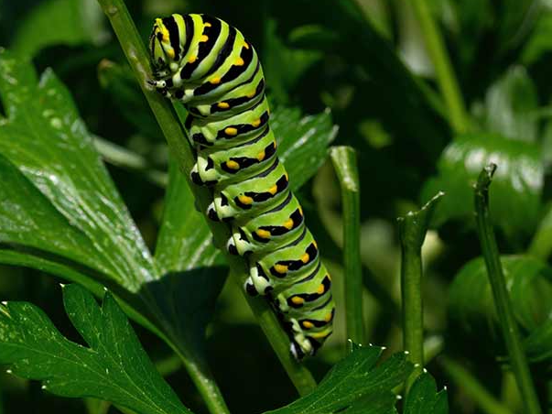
Question: From where this photo was taken, how far away is the spot at pixel (282, 278)?
Answer: Approximately 6.7 inches.

Question: Please compare the plant stem at (414, 284) and the serrated green leaf at (66, 174) and say which is nearer to the camera.
Answer: The plant stem.

Question: What is the distance between the camera and the spot at pixel (156, 310)?
Answer: Approximately 6.8 inches.

Question: Can you tell if the spot at pixel (25, 348) is closer to the camera than the spot at pixel (273, 245)? True or false?
Answer: True.

Question: From the serrated green leaf at (66, 174), how far is the spot at pixel (282, 278)?
Answer: Approximately 1.3 inches.

